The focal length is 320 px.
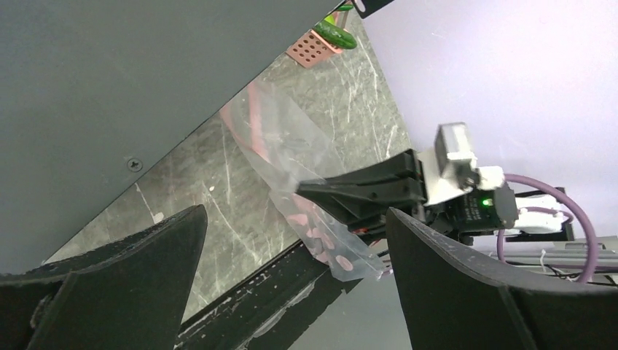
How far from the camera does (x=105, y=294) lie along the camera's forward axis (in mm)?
75

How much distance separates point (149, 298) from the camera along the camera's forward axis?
97 mm

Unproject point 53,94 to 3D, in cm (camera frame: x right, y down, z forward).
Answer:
(-10.0, -3.3, 12.2)

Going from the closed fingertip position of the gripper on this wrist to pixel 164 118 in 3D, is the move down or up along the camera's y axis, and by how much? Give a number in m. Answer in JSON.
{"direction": "up", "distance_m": 0.044}

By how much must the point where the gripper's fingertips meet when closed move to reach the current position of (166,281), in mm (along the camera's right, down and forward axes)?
(-43, 18, -41)

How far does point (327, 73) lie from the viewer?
2.071ft

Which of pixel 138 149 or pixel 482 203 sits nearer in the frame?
pixel 138 149

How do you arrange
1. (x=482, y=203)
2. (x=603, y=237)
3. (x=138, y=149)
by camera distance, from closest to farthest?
(x=138, y=149)
(x=482, y=203)
(x=603, y=237)

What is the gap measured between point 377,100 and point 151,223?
0.54 m

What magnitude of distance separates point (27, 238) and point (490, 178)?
0.32m

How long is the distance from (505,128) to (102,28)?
70.4 cm

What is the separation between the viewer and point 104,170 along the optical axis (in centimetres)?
13.2

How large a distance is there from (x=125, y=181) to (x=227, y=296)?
33.3 cm

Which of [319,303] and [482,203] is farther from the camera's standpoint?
[319,303]

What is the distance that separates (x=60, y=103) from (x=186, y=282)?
87mm

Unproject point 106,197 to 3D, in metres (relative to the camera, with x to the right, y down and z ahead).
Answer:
(-0.086, 0.009, 0.133)

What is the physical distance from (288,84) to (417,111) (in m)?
0.35

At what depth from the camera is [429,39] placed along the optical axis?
2.187 ft

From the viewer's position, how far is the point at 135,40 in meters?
0.13

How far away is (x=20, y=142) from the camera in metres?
0.12

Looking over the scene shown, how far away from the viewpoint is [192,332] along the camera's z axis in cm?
38.7

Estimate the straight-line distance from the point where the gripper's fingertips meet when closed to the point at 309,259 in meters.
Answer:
0.39

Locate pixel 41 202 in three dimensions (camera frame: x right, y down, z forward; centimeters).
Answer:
(-10.5, 1.0, 12.3)

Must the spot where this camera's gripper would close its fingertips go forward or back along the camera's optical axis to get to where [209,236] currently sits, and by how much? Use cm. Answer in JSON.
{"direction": "forward", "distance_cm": 27.4}

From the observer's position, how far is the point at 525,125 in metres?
0.61

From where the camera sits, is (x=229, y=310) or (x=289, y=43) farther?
(x=229, y=310)

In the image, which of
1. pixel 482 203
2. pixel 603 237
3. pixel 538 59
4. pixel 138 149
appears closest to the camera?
pixel 138 149
